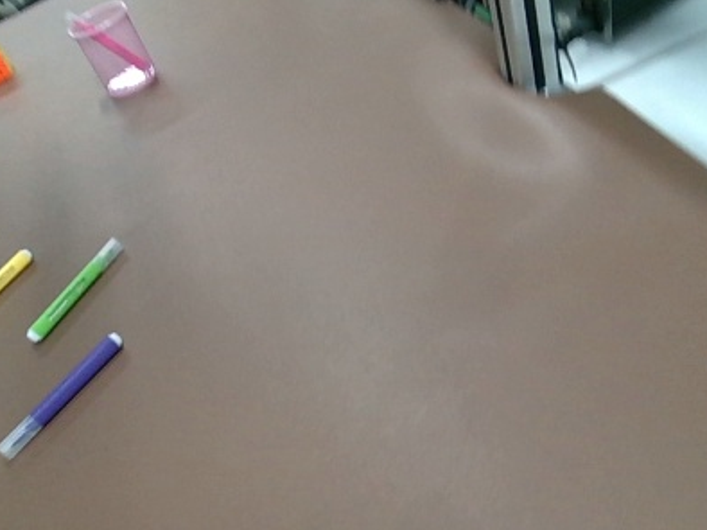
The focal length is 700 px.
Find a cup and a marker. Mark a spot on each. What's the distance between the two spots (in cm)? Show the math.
Cup: pixel (103, 31), depth ≈ 93.2 cm
Marker: pixel (106, 349), depth ≈ 59.3 cm
Offset in the image plane ≈ 42.9 cm
Depth offset = 93.2 - 59.3 = 33.9 cm
Distance = √(offset in the image plane² + depth offset²) = √(42.9² + 33.9²) = 54.7 cm
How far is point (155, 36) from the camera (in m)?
1.11
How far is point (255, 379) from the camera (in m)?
0.53
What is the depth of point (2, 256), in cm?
78.5
